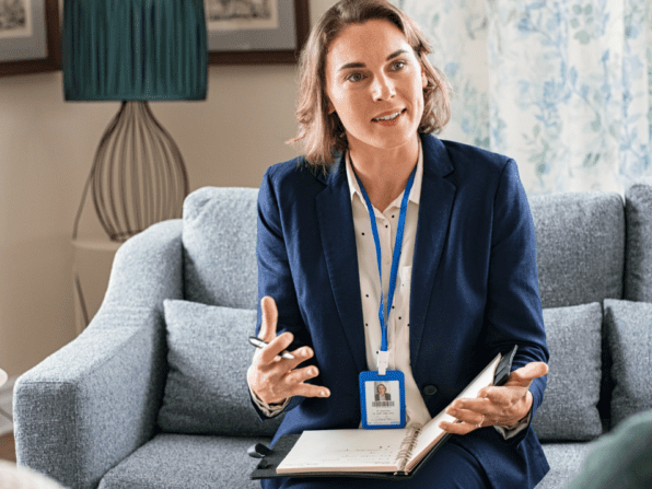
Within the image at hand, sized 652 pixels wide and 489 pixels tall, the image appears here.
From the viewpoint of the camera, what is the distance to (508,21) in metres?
3.02

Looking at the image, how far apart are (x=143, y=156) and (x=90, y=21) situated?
711 millimetres

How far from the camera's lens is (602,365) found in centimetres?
228

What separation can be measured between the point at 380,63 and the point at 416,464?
0.79m

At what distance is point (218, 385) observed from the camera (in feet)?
7.66

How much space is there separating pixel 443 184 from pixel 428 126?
212 mm

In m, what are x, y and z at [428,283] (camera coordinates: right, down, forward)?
(0.20, 0.08, 1.92)

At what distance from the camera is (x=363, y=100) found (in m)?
1.96

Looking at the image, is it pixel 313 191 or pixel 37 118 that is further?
pixel 37 118

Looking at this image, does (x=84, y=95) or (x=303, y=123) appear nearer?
(x=303, y=123)

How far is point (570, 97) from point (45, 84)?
75.5 inches

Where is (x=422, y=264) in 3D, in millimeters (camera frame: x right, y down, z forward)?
(189, 38, 1930)

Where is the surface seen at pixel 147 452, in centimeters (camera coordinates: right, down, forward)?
(-40, 47, 223)

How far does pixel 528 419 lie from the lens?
1.87 m

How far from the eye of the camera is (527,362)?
1.88m

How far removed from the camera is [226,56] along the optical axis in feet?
12.1

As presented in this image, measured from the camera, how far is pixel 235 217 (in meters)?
2.53

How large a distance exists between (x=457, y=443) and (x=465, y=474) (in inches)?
3.1

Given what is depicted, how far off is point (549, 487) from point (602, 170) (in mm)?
1300

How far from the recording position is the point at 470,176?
1.99m

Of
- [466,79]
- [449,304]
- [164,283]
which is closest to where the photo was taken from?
[449,304]

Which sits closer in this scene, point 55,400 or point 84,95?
point 55,400

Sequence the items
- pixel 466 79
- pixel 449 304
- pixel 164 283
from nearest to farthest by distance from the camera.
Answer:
1. pixel 449 304
2. pixel 164 283
3. pixel 466 79
